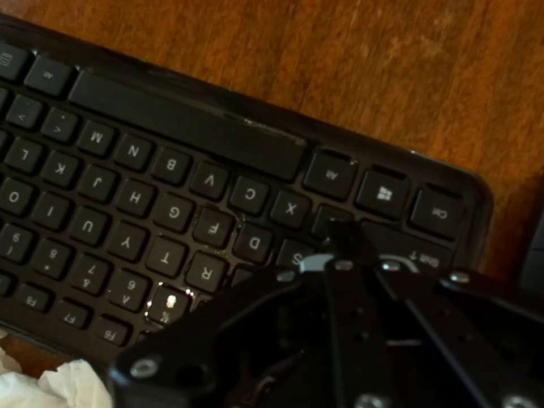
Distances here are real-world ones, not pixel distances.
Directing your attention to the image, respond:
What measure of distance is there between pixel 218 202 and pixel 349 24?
0.109 meters

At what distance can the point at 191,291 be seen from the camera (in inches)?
6.93

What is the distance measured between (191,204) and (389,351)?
0.115m

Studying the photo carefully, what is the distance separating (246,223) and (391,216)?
6.2 centimetres

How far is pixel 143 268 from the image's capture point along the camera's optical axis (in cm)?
17.9

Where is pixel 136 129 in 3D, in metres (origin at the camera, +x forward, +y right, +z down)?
(0.191, -0.062, -0.034)

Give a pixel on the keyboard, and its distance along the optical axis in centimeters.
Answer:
(126, 169), 18.7 centimeters

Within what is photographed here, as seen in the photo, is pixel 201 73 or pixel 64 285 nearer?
pixel 64 285

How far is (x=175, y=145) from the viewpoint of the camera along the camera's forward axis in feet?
0.618

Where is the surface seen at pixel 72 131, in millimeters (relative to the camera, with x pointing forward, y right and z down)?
(189, -91, -33)

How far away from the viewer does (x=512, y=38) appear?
0.654ft

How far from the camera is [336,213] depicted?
0.178 m

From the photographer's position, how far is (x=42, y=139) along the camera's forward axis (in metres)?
0.192

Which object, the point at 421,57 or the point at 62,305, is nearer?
the point at 62,305

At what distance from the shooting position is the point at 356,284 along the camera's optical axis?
0.376 ft

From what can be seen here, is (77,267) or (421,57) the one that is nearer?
(77,267)

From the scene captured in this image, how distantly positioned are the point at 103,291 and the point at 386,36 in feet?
0.579

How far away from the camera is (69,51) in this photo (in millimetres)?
199
